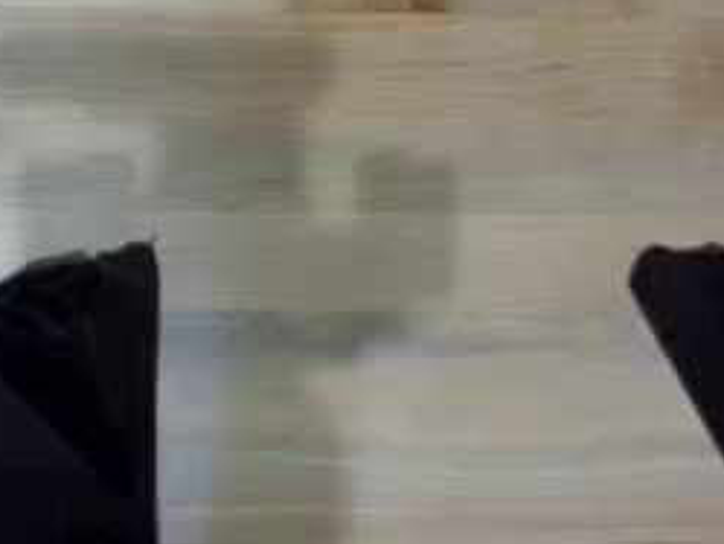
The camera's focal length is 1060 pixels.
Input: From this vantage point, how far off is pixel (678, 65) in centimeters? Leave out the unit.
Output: 52.2
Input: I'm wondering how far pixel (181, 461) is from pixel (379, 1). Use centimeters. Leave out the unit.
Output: 23.1
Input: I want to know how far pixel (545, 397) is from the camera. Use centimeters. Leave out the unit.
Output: 53.0
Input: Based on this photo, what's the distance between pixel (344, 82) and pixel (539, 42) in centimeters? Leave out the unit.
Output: 9.2
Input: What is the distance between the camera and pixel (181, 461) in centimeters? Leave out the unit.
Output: 49.6
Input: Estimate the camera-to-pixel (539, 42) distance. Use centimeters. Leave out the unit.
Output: 50.6
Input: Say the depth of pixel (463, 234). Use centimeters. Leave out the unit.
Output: 51.1
